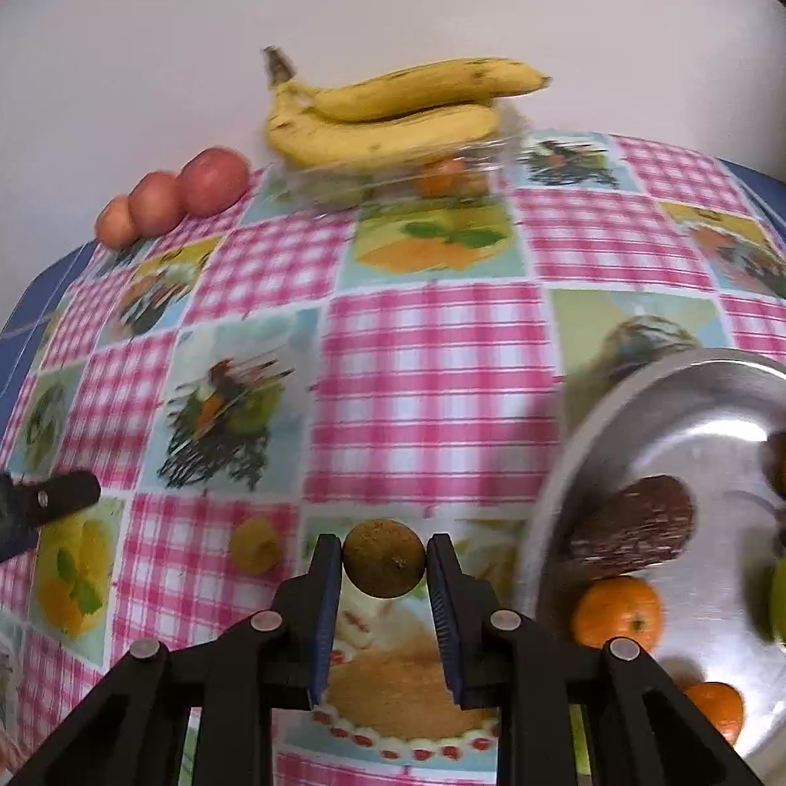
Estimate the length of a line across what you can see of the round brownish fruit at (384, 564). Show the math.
Real size ≈ 2.6 cm
Edge pixels: (384, 518), (384, 599)
Size in the image = 599 − 518 = 81 px
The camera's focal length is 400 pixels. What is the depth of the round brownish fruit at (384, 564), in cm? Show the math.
Depth = focal length × real size ÷ size in the image = 400 × 2.6 ÷ 81 = 12.8 cm
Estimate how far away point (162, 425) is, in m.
0.24
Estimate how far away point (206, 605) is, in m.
0.18
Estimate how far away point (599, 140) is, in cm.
26.2
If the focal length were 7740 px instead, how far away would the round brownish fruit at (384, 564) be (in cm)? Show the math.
Depth = focal length × real size ÷ size in the image = 7740 × 2.6 ÷ 81 = 248.4 cm
